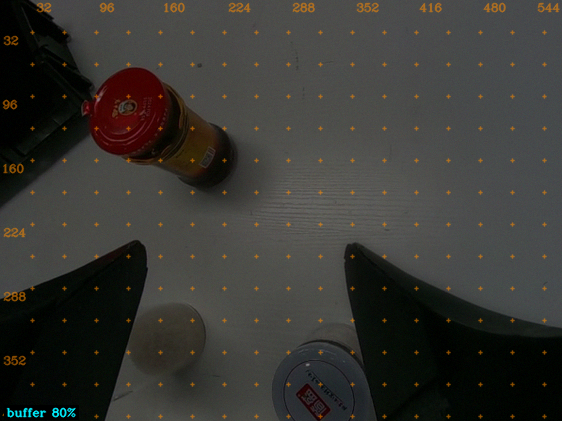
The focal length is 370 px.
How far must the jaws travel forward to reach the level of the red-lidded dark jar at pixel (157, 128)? Roughly 0.122 meters ahead of the tips.
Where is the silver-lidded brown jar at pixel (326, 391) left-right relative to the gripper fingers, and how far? Best guess: 0.046 meters to the right.
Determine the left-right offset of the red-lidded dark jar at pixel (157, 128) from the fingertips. 0.066 meters to the left, roughly.
